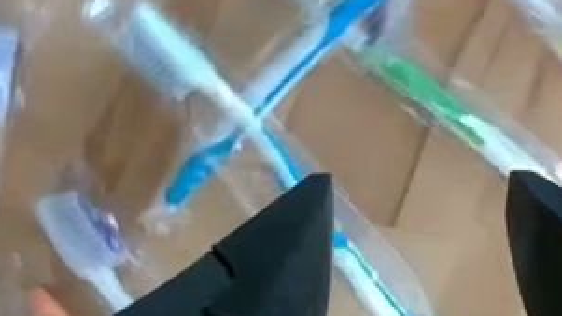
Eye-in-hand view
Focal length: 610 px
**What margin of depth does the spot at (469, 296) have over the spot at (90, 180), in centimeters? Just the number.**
3.6

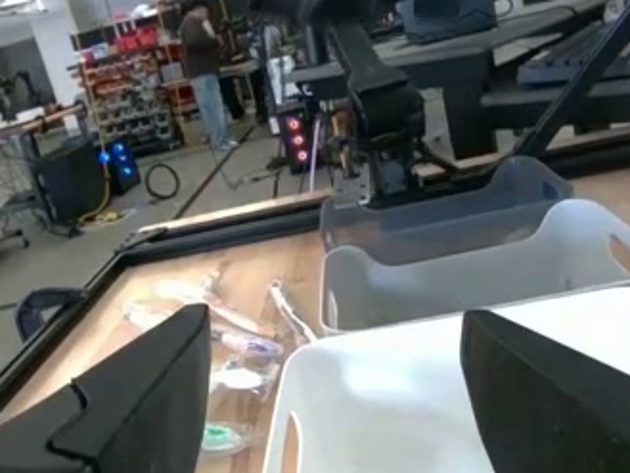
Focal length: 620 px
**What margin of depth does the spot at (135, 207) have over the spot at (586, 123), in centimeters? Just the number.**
275.7

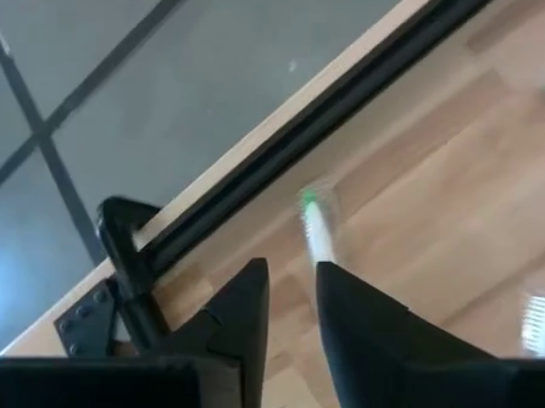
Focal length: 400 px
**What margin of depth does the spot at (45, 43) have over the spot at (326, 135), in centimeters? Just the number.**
140.9

